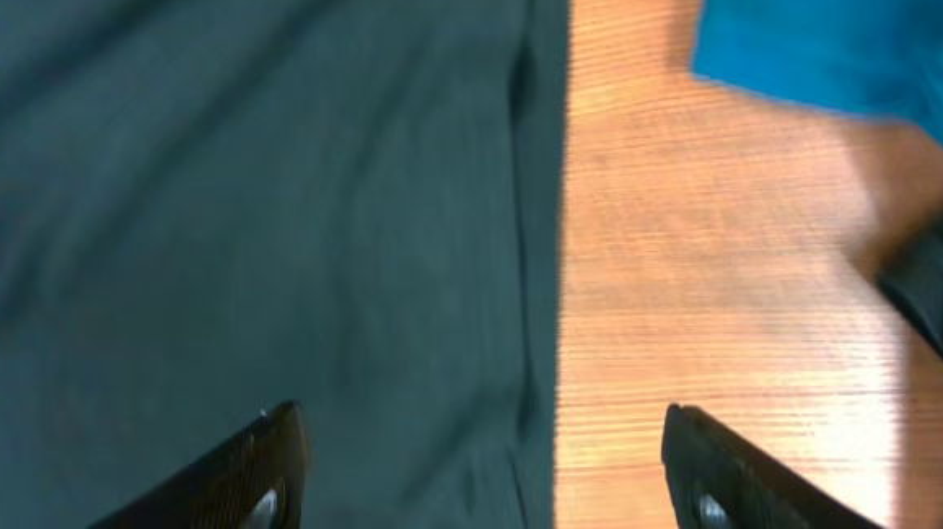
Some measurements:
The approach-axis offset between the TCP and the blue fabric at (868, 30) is 12.8 cm.
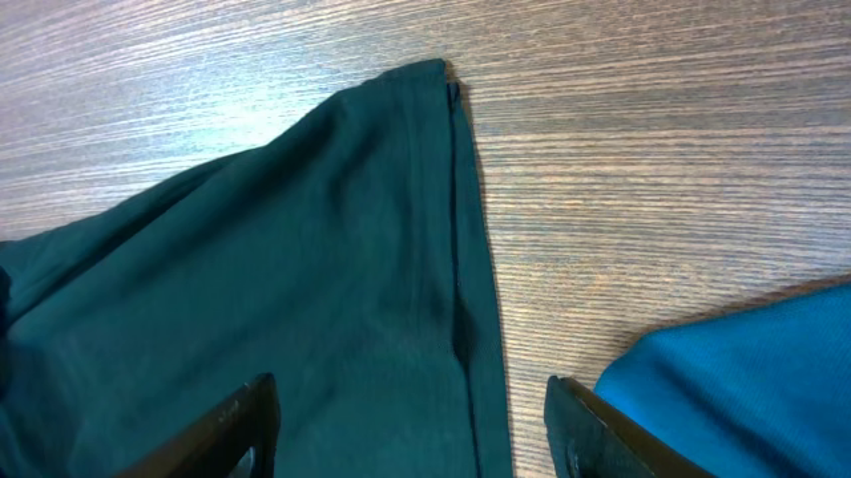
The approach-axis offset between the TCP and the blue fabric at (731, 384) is 4.0 cm.
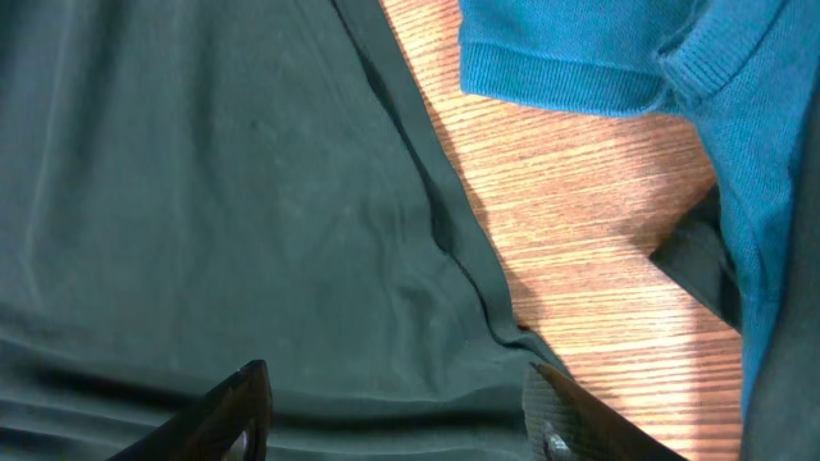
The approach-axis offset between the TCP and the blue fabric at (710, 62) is 5.7 cm.
